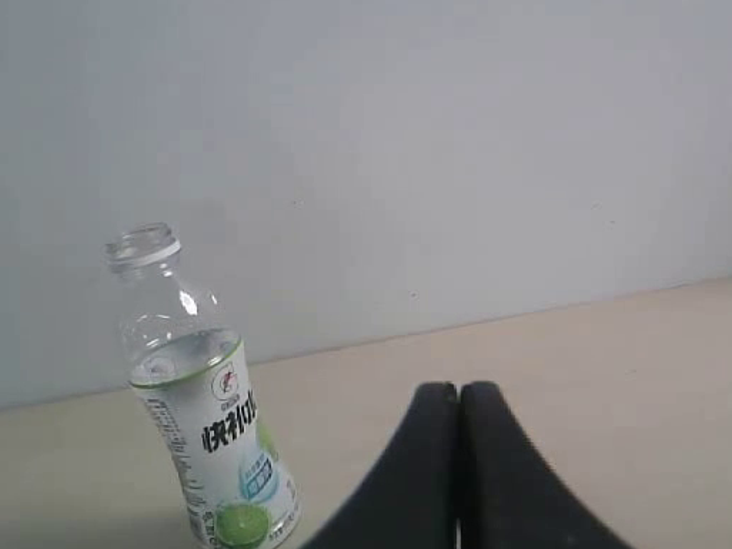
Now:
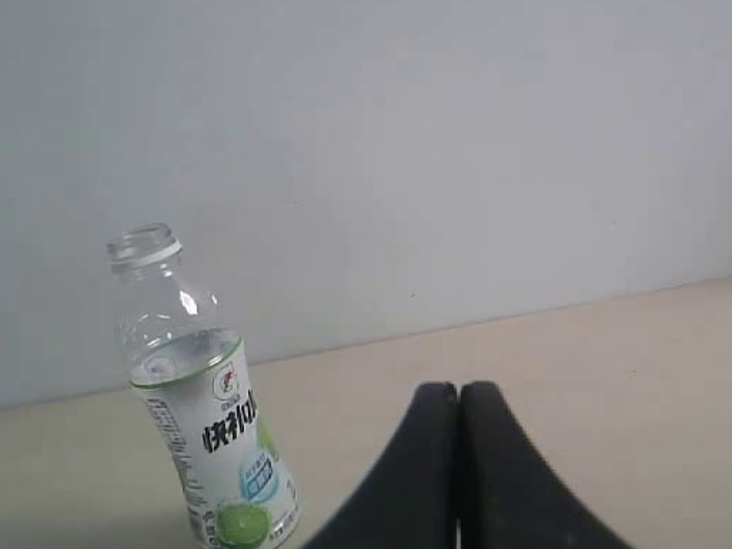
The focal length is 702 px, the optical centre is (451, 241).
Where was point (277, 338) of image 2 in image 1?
[277, 338]
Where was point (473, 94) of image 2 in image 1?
[473, 94]
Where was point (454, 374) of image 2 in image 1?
[454, 374]
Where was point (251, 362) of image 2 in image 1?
[251, 362]
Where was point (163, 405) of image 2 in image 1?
[162, 405]
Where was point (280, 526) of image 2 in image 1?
[279, 526]
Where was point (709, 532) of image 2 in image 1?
[710, 532]
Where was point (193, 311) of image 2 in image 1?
[193, 311]
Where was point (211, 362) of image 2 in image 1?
[211, 363]
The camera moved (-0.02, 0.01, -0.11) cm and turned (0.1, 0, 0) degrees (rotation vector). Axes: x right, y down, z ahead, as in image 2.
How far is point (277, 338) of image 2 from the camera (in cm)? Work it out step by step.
Match in image 1: (277, 338)
Lens distortion: small
With the camera's turn undone = (277, 338) rotated by (-0.1, 0, 0) degrees = (277, 339)
Shift in y = 339 − 338 = 1 px, too small to triangulate
Depth by eye ≈ 76.6 cm
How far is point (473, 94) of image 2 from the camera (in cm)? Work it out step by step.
Match in image 1: (473, 94)
Lens distortion: small
With the camera's turn undone = (473, 94) rotated by (-0.1, 0, 0) degrees = (473, 95)
Shift in y = 95 − 94 = 1 px, too small to triangulate
Depth by eye ≈ 66.2 cm
